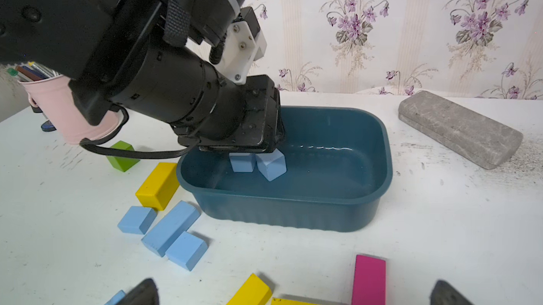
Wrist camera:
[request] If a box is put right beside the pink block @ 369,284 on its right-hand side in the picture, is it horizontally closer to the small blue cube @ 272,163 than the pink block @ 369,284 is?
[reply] no
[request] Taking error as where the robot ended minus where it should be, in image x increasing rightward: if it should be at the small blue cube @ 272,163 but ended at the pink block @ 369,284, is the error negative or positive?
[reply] positive
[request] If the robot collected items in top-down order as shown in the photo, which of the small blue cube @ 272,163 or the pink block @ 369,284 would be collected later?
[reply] the pink block
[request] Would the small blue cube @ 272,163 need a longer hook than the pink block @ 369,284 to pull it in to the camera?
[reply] yes
